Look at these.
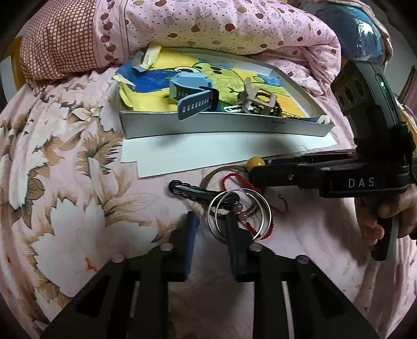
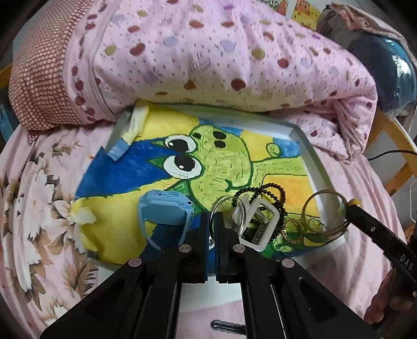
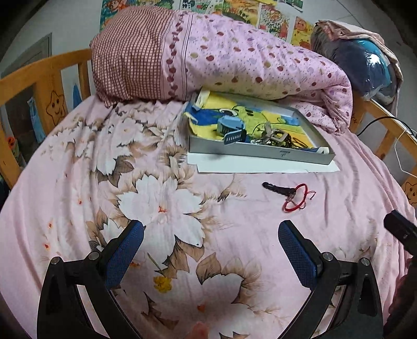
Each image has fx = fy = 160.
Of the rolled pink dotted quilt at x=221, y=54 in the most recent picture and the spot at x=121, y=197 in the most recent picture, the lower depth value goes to the spot at x=121, y=197 in the most recent picture.
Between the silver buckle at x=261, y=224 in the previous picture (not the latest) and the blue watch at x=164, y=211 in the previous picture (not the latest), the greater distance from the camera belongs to the silver buckle.
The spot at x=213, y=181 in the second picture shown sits 22.1 centimeters from the camera.
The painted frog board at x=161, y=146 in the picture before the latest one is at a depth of 24.0 centimeters.
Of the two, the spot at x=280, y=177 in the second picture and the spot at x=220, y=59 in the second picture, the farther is the spot at x=280, y=177 in the second picture.
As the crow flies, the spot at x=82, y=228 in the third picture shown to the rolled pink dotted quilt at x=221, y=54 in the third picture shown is 44.9 centimeters.
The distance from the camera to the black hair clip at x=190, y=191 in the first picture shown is 12.6 centimeters.
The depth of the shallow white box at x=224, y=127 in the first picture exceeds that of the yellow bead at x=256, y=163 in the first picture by 3.4 centimeters.
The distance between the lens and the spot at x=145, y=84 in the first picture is 20.9 centimeters.
